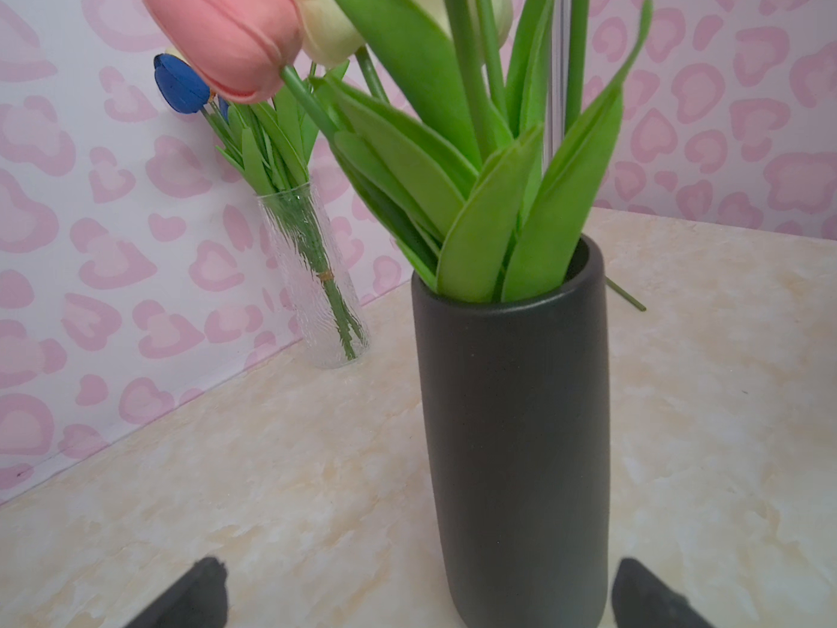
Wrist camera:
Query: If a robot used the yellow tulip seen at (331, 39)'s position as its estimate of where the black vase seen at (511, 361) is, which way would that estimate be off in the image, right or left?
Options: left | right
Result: left
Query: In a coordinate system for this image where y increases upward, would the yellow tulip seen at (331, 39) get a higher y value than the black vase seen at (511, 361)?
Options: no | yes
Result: yes
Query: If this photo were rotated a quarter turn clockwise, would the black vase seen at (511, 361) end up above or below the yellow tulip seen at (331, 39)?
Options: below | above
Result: below
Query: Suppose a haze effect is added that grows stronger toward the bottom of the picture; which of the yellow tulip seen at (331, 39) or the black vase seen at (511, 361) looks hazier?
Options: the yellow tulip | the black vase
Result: the black vase
